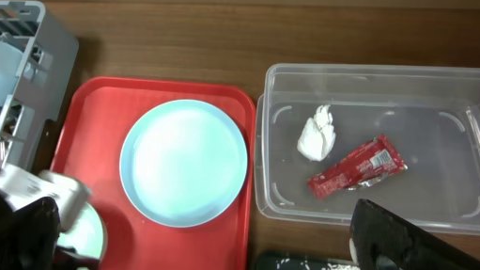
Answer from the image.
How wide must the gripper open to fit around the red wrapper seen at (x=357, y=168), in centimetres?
about 4.5 centimetres
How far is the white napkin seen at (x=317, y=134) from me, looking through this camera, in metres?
about 0.416 metres
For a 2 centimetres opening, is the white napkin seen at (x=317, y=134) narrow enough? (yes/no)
no
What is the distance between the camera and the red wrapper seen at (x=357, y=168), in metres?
about 0.412 metres
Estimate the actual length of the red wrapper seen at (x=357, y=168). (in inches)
about 5.2 inches
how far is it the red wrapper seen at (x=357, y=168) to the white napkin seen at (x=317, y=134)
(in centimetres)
about 7.0 centimetres
